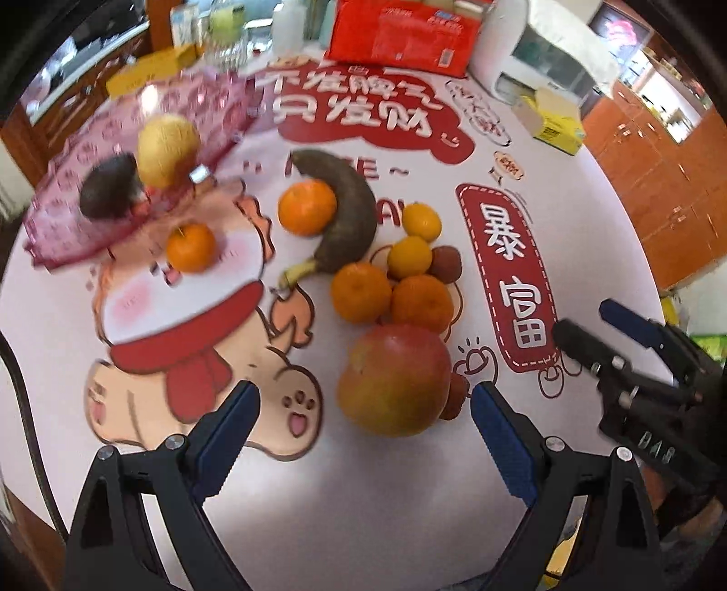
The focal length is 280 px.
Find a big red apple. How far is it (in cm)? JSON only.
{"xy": [395, 380], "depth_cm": 13.3}
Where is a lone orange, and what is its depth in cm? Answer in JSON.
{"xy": [191, 248], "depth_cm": 16.8}
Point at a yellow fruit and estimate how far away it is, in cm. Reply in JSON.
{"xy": [168, 148], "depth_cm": 15.7}
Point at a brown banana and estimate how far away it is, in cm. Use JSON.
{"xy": [346, 214], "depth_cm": 20.0}
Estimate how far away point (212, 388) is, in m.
0.168
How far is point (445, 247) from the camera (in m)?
0.211
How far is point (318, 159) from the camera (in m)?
0.219
